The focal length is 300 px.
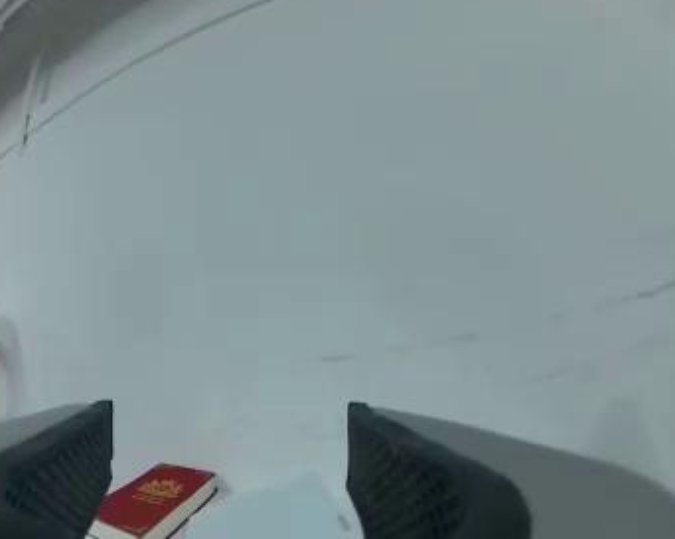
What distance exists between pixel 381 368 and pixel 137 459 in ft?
2.157

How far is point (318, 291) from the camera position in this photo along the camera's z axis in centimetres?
63.2

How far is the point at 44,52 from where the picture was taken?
888mm

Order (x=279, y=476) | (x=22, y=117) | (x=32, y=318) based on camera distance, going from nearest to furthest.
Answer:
1. (x=279, y=476)
2. (x=32, y=318)
3. (x=22, y=117)

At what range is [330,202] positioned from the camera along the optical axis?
25.99 inches

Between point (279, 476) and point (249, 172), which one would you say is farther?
point (249, 172)

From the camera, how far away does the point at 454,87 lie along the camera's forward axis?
0.684m

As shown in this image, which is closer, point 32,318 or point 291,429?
point 291,429

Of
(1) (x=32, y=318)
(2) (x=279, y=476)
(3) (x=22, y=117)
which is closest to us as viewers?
(2) (x=279, y=476)

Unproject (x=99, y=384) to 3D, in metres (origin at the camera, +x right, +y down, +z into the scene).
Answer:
(-0.633, 0.342, 0.619)

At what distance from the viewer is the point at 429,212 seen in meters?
0.644

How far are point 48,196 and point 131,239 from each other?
1.746 ft

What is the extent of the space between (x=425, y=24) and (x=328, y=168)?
52.3 cm

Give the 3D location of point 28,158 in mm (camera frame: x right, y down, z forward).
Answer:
(-1305, -512, 779)

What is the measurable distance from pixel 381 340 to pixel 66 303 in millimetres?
917

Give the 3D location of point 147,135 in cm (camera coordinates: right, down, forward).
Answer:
(-55.8, -42.8, 73.2)

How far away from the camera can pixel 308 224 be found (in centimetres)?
65.5

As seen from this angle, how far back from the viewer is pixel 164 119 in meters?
0.734

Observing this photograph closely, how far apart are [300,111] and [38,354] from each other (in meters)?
1.145

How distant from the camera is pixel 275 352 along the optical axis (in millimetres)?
616

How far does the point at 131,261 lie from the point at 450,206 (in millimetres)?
796

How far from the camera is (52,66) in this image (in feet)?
2.915

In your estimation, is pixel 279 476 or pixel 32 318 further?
pixel 32 318
